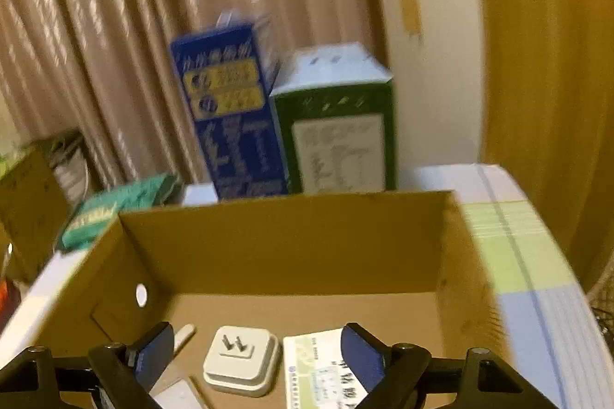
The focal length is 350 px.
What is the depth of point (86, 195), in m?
1.406
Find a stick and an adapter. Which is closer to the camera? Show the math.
Stick: at (184, 334), depth ≈ 36.2 cm
Adapter: at (242, 361), depth ≈ 29.4 cm
Comparison: 29.4 < 36.2
Closer to the camera: adapter
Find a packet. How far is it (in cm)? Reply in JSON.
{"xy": [314, 369], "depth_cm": 27.7}
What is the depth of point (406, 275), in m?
0.323
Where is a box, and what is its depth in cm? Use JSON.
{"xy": [285, 241], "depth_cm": 32.4}
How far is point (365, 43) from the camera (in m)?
1.046
